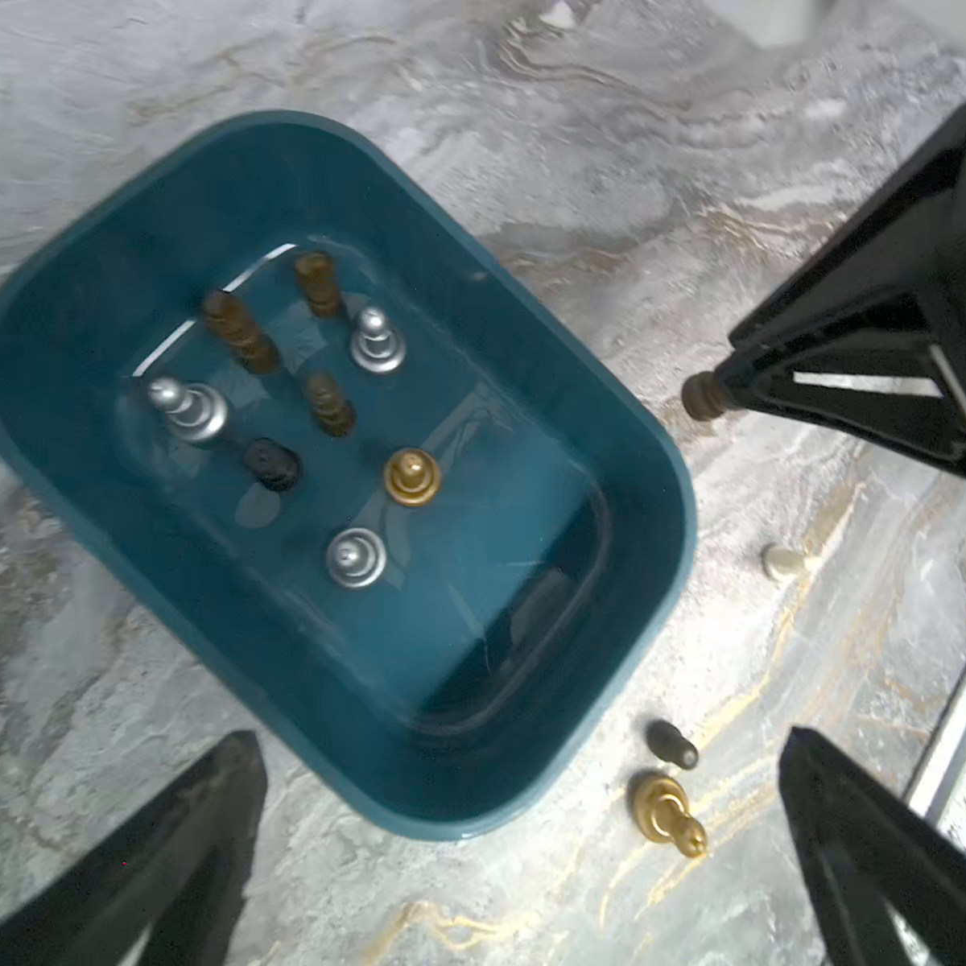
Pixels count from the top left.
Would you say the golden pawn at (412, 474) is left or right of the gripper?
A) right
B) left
B)
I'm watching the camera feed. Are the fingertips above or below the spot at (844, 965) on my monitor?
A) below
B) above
B)
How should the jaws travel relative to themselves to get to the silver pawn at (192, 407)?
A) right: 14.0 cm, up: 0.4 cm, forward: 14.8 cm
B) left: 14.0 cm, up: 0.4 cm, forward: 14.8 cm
B)
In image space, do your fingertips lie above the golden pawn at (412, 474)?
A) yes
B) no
B)
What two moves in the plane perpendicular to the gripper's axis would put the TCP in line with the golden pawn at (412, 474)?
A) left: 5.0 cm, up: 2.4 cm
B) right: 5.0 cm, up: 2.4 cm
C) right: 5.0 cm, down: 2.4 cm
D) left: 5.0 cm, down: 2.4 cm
D)
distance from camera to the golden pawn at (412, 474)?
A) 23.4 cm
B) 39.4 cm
A)
